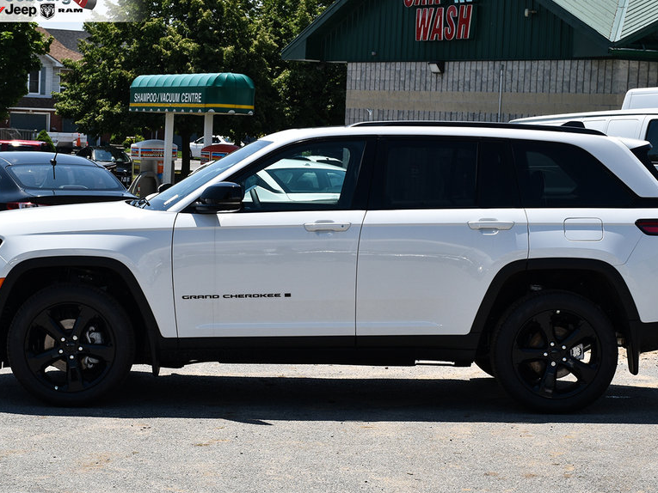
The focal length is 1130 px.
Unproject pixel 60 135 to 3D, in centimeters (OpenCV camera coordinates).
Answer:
(-1795, -745, 7552)

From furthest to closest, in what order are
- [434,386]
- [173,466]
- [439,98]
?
[439,98] > [434,386] > [173,466]

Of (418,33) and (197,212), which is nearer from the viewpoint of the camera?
(197,212)

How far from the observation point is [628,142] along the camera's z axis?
7.65m

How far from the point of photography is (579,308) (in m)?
7.20

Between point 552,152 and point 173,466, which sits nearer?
point 173,466

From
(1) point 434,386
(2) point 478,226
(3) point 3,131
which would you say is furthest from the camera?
(3) point 3,131

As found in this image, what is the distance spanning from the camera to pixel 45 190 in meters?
12.5

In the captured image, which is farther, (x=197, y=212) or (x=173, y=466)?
(x=197, y=212)

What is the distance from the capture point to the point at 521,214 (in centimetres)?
724

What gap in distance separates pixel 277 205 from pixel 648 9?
1636 cm

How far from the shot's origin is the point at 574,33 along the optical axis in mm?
22244

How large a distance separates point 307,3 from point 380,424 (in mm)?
51622

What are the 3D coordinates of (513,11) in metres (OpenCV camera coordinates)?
(3.95, -5.02, 24.21)

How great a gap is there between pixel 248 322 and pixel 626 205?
257 cm

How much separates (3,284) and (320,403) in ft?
7.37

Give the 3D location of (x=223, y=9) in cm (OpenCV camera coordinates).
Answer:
(-461, -1033, 4935)

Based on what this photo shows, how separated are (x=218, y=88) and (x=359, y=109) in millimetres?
3868

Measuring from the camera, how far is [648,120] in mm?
15136

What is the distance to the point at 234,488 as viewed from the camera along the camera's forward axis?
18.4 ft

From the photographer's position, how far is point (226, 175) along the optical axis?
7283mm

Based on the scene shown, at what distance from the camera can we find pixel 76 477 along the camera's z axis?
5.74 m

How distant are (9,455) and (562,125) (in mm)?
4249
